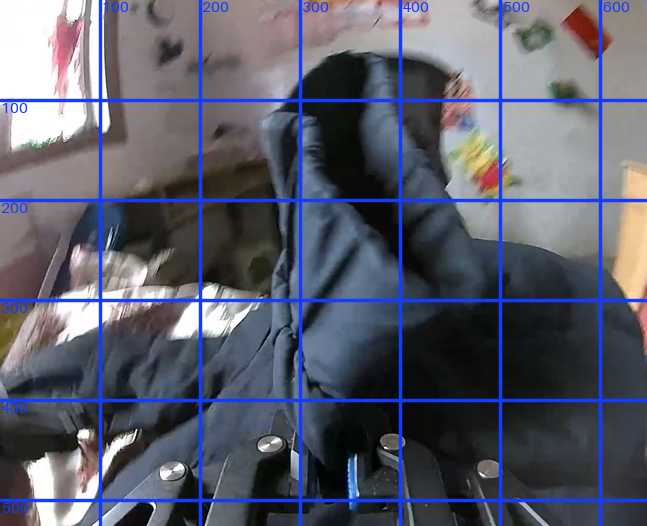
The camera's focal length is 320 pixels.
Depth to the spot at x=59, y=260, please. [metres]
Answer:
0.69 m
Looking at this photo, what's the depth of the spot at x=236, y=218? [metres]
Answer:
1.96 m
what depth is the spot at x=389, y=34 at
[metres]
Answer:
1.40 m
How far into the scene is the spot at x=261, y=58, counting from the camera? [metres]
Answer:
1.56 m
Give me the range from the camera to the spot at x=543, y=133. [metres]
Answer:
1.40 m
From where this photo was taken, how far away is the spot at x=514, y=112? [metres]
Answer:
1.41 m
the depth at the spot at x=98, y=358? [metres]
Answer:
0.34 m
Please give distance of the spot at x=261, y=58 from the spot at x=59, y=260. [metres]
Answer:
1.53 m
